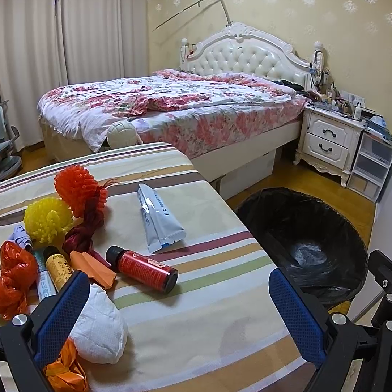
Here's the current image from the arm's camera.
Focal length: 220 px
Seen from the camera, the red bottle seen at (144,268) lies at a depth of 18cm.
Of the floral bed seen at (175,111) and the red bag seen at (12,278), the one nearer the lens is the red bag.
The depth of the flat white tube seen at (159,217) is 24cm.
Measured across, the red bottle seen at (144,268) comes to 2cm.
